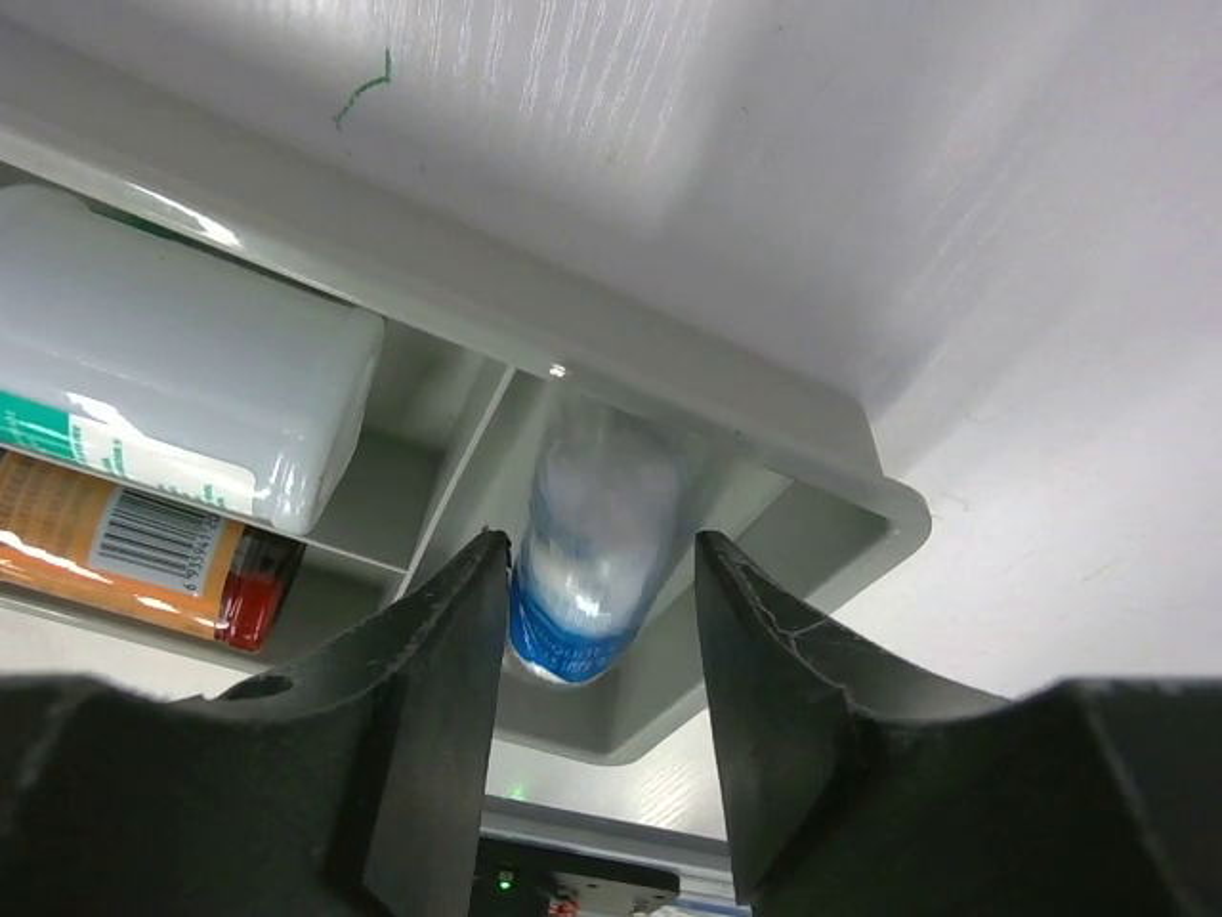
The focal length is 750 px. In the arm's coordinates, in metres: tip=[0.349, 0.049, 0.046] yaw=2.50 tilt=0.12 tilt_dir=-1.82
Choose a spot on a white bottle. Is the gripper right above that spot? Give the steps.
White bottle: pixel (172, 371)
Where the gripper would land: (601, 545)
Offset right in the picture ≈ -0.070 m
Offset up in the picture ≈ 0.043 m
Picture right, in the arm's axes = (cos(yaw), sin(yaw)) = (cos(2.50), sin(2.50)) = (-0.801, 0.598)
Picture up, in the arm's axes = (-sin(yaw), cos(yaw)) = (-0.598, -0.801)
Move = offset right * picture right + offset up * picture up = -0.070 * (-0.801, 0.598) + 0.043 * (-0.598, -0.801) = (0.030, -0.076) m
New position = tip + move = (0.349, 0.049) + (0.030, -0.076) = (0.379, -0.027) m
Distance to move = sqrt(0.030^2 + (-0.076)^2) = 0.082 m
Lined up (within 0.02 m)? 0.082 >= 0.02, so no
